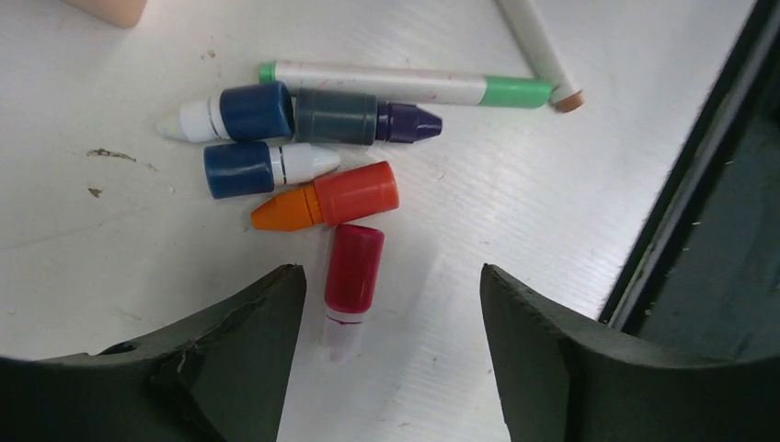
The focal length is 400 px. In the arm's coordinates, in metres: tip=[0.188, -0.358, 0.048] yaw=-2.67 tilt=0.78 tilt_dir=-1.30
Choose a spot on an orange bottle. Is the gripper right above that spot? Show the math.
Orange bottle: pixel (348, 195)
Going straight down, the gripper lands at: (384, 265)
Gap right in the image ≈ -0.014 m
Gap up in the image ≈ 0.030 m
Image right, in the arm's axes = (cos(yaw), sin(yaw)) = (cos(-2.67), sin(-2.67)) = (-0.891, -0.454)
Image up, in the arm's axes = (-sin(yaw), cos(yaw)) = (0.454, -0.891)
Move = gap right × image right + gap up × image up = -0.014 × (-0.891, -0.454) + 0.030 × (0.454, -0.891) = (0.026, -0.020) m
Target = tip + move = (0.188, -0.358) + (0.026, -0.020) = (0.214, -0.378) m
Length of the move = √(0.026² + (-0.020)²) = 0.033 m
Lined up (within 0.02 m)? 0.033 ≥ 0.02, so no
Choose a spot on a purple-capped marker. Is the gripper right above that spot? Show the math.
Purple-capped marker: pixel (339, 117)
Going straight down, the gripper lands at: (384, 265)
Gap right in the image ≈ -0.017 m
Gap up in the image ≈ 0.059 m
Image right, in the arm's axes = (cos(yaw), sin(yaw)) = (cos(-2.67), sin(-2.67)) = (-0.891, -0.454)
Image up, in the arm's axes = (-sin(yaw), cos(yaw)) = (0.454, -0.891)
Move = gap right × image right + gap up × image up = -0.017 × (-0.891, -0.454) + 0.059 × (0.454, -0.891) = (0.042, -0.045) m
Target = tip + move = (0.188, -0.358) + (0.042, -0.045) = (0.230, -0.403) m
Length of the move = √(0.042² + (-0.045)²) = 0.062 m
Lined up (within 0.02 m)? 0.062 ≥ 0.02, so no
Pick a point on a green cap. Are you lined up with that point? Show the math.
Green cap: pixel (510, 91)
Going straight down, the gripper lands at: (384, 265)
Gap right in the image ≈ 0.056 m
Gap up in the image ≈ 0.073 m
Image right, in the arm's axes = (cos(yaw), sin(yaw)) = (cos(-2.67), sin(-2.67)) = (-0.891, -0.454)
Image up, in the arm's axes = (-sin(yaw), cos(yaw)) = (0.454, -0.891)
Move = gap right × image right + gap up × image up = 0.056 × (-0.891, -0.454) + 0.073 × (0.454, -0.891) = (-0.017, -0.090) m
Target = tip + move = (0.188, -0.358) + (-0.017, -0.090) = (0.171, -0.448) m
Length of the move = √((-0.017)² + (-0.090)²) = 0.092 m
Lined up (within 0.02 m)? 0.092 ≥ 0.02, so no
